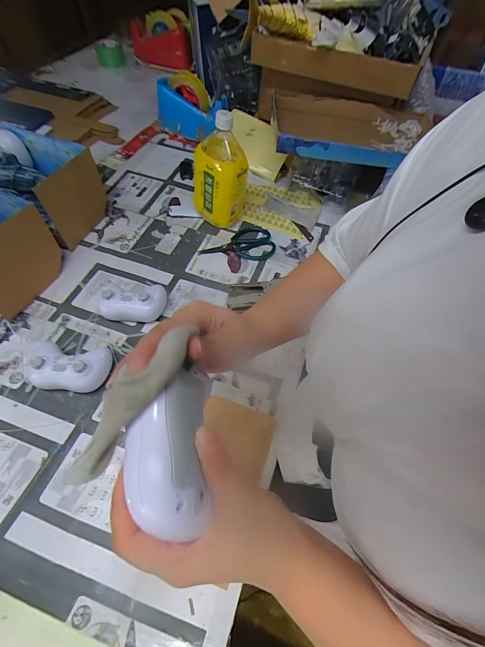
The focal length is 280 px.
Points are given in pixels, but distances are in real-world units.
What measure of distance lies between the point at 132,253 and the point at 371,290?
1.721 feet

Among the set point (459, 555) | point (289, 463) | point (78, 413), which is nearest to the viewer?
point (459, 555)

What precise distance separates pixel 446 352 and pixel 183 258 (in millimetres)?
526

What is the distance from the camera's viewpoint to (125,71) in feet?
3.543

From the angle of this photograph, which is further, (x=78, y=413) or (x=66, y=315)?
(x=66, y=315)

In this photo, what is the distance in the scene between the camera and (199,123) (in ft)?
2.643

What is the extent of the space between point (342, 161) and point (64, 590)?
2.701 feet

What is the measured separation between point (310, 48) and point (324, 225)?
14.57 inches

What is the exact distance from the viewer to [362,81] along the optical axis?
26.00 inches

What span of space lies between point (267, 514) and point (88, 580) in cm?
29.4

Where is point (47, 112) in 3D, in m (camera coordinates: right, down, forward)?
(-0.569, -0.610, 0.872)

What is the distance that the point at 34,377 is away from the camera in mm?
411

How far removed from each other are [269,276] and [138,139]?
1.934ft

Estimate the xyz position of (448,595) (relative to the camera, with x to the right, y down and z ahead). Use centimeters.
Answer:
(8.7, 11.5, 11.2)

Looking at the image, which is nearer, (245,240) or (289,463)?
(289,463)

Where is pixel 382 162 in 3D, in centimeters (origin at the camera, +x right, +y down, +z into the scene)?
(29.4, -33.3, 60.7)

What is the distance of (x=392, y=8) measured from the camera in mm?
630

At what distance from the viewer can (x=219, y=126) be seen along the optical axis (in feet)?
1.666

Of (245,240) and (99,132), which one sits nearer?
(245,240)

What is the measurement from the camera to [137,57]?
109.3 centimetres

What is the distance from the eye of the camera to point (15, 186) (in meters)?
0.612

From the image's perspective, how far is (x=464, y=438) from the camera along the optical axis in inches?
4.97

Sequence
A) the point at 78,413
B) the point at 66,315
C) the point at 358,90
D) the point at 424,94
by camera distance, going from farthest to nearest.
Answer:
the point at 424,94
the point at 358,90
the point at 66,315
the point at 78,413
